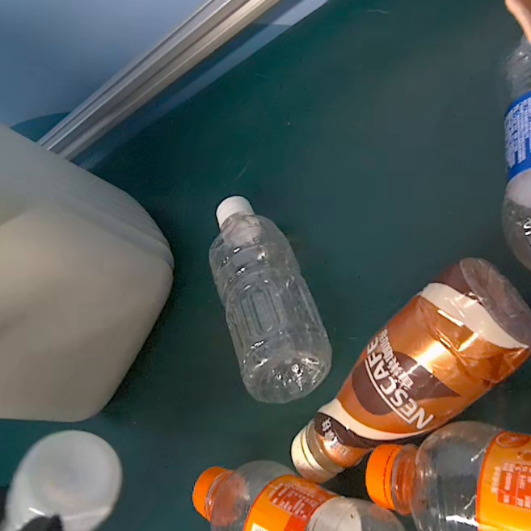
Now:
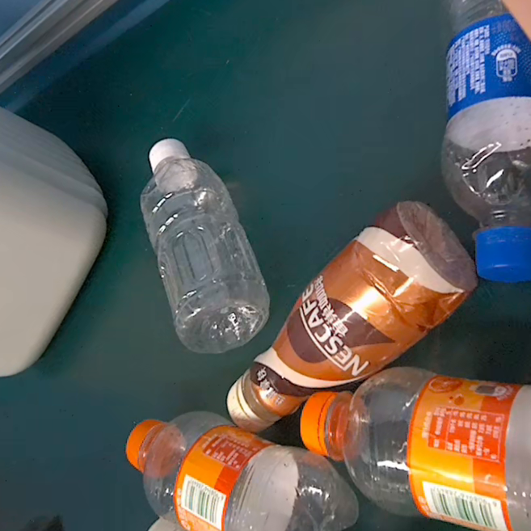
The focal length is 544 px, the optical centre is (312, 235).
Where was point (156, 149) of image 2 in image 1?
[223, 206]
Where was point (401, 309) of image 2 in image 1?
[466, 364]
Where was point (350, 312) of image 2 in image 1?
[415, 365]
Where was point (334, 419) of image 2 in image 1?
[399, 472]
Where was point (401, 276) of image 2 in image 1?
[466, 330]
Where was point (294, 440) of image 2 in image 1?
[359, 492]
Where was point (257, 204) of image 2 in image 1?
[318, 259]
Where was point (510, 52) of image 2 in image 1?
out of view
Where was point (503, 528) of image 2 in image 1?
out of view
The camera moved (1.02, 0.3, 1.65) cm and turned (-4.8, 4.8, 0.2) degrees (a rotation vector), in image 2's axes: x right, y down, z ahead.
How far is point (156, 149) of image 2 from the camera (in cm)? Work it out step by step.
Same point in image 1: (223, 206)
Lens distortion: small, but non-square pixels can throw off triangulation
Depth by eye ≈ 42.3 cm
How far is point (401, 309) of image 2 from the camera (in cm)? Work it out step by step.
Same point in image 1: (466, 364)
Lens distortion: small, but non-square pixels can throw off triangulation
Depth by eye ≈ 25.5 cm
